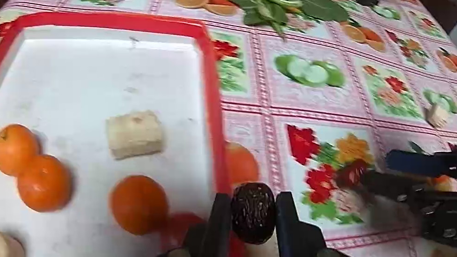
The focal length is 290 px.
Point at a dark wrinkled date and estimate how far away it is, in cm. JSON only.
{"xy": [254, 212], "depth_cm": 11.3}
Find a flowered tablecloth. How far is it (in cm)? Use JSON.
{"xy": [347, 48], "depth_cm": 36.5}
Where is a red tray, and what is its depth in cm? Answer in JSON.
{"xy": [215, 104], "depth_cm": 21.1}
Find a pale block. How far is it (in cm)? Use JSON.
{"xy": [134, 133], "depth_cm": 17.3}
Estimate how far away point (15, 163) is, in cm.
13.5
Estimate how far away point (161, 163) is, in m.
0.195
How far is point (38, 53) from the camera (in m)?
0.213
